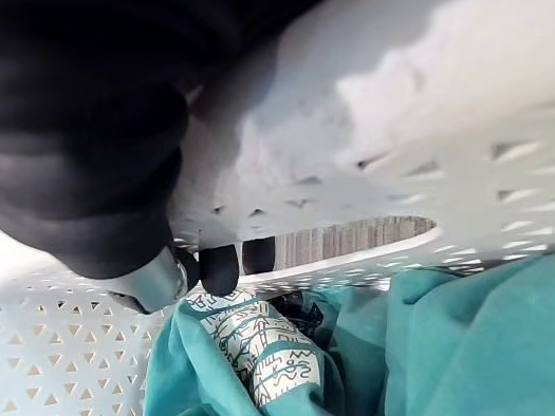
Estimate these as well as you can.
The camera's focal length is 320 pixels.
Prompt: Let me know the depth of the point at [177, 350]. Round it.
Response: 6 inches.

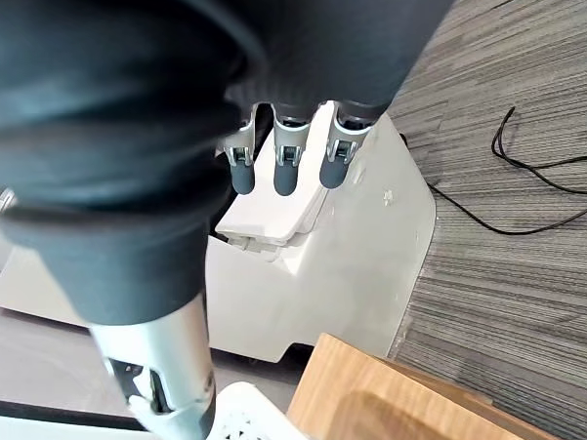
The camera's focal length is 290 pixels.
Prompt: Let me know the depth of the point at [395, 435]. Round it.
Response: 10 inches.

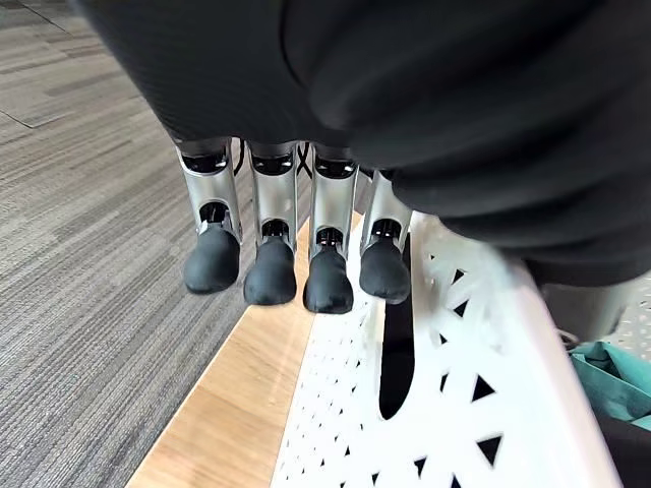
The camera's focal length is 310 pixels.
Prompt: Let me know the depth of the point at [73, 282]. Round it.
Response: 25 inches.

